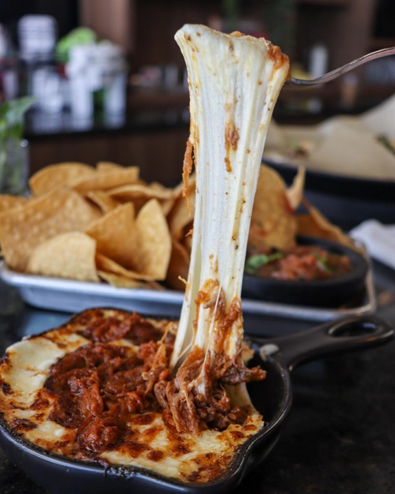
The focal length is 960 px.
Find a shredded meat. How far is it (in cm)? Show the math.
Position in the image: (142, 380)
Edges: (45, 386), (263, 372)
Span in pixels = sqrt((263 - 45)^2 + (386 - 372)^2) = 218 px
Actual span: about 11.7 cm
Distance = focal length * actual span / span in pixels = 960 * 11.7 / 218 = 51.5 cm
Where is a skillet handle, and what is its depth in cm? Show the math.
Position in the image: (328, 339)
Edges: (261, 355), (390, 327)
Span in pixels = sqrt((390 - 261)^2 + (355 - 327)^2) = 132 px
Actual span: about 7.8 cm
Distance = focal length * actual span / span in pixels = 960 * 7.8 / 132 = 56.7 cm
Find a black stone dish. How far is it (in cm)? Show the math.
Position in the image: (313, 287)
Edges: (242, 293), (367, 272)
Span in pixels = sqrt((367 - 242)^2 + (293 - 272)^2) = 127 px
Actual span: about 8.7 cm
Distance = focal length * actual span / span in pixels = 960 * 8.7 / 127 = 65.8 cm
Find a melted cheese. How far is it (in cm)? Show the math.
Position in the image: (223, 173)
Edges: (210, 348), (234, 33)
Span in pixels = sqrt((234 - 210)^2 + (348 - 33)^2) = 316 px
Actual span: about 16.2 cm
Distance = focal length * actual span / span in pixels = 960 * 16.2 / 316 = 49.2 cm
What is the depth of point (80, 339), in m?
0.56
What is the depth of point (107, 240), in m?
0.69
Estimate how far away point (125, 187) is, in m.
0.73
